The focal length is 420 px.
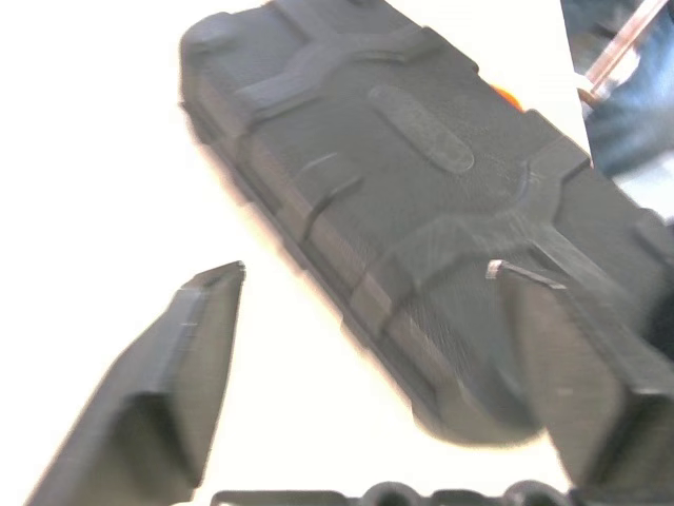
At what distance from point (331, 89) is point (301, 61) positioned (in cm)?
2.3

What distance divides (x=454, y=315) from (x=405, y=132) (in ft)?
0.306

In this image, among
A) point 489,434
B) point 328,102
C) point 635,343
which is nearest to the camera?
point 635,343

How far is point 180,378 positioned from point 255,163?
137mm

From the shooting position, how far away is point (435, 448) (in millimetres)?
166

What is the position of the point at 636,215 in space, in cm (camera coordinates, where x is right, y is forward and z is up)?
(14.4, 20.0, 2.0)

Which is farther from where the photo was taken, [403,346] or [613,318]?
[403,346]

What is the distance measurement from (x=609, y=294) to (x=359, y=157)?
12.2cm

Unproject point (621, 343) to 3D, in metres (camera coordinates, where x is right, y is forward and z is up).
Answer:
(0.046, 0.068, -0.014)

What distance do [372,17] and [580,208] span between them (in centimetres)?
15.9

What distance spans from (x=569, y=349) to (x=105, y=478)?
85 mm

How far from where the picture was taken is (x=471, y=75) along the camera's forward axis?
0.760ft

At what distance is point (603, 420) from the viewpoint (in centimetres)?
6.7

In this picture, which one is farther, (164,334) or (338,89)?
(338,89)

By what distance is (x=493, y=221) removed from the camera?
0.182 metres

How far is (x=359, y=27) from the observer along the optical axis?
23.8 centimetres

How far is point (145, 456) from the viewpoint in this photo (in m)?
0.075

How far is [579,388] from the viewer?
7.2 cm

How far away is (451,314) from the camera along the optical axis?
158 millimetres

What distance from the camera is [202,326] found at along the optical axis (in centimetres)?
7.5

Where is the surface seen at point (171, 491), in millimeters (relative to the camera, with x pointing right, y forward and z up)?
(-32, 78, -44)

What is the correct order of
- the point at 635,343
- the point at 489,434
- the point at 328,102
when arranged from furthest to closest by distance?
the point at 328,102 > the point at 489,434 > the point at 635,343

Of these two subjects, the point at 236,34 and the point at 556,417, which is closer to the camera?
the point at 556,417
